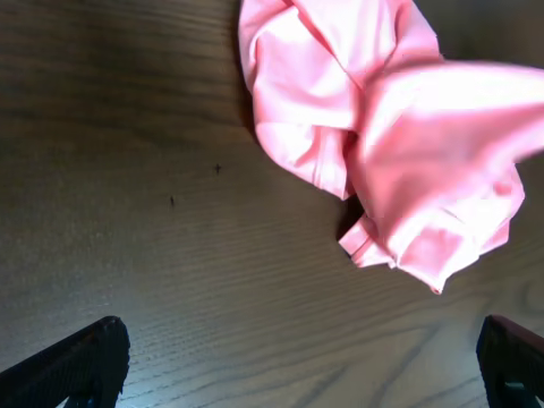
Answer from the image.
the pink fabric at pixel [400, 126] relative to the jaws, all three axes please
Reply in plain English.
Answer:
Roughly 3 inches right, 0 inches up and 8 inches forward.
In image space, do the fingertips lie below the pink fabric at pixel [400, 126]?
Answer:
Yes.
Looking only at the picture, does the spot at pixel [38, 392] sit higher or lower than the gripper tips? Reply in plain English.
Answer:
The spot at pixel [38, 392] is lower in the picture.
